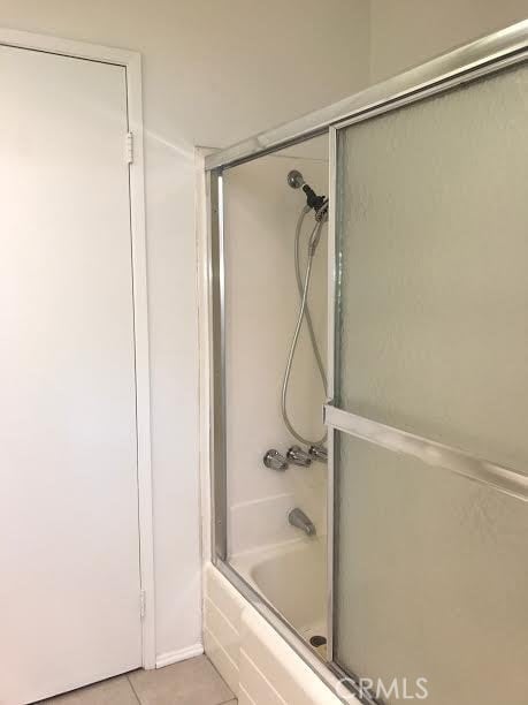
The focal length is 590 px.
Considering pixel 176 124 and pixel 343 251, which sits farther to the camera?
pixel 176 124

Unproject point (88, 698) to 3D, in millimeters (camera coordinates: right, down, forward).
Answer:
(-595, 1168, 2008)

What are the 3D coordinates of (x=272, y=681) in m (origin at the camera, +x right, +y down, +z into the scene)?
(0.02, 0.94, 1.71)

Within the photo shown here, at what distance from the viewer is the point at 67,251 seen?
1883mm

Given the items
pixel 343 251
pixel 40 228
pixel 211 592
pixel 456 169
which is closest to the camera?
pixel 456 169

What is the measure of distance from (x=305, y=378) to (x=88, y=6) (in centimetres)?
147

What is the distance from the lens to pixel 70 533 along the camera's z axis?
1.98m

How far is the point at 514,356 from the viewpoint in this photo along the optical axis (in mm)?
1119

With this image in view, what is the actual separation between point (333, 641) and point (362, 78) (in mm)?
2011

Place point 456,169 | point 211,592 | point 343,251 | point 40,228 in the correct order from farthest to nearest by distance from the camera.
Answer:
1. point 211,592
2. point 40,228
3. point 343,251
4. point 456,169

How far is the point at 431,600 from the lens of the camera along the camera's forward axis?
4.39 feet

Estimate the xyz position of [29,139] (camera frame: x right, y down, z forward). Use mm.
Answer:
(-710, -642, 1798)

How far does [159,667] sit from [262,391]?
1.07 meters

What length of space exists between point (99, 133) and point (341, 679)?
1.74m

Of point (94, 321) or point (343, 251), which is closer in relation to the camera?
point (343, 251)

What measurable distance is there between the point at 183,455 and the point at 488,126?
1487 mm

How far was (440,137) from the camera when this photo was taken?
1223mm

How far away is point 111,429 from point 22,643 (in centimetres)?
75

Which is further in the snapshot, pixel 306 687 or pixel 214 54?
pixel 214 54

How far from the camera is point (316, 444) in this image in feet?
7.68

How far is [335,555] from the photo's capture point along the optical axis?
159cm

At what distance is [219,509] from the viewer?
223 centimetres

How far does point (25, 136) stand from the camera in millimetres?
1793
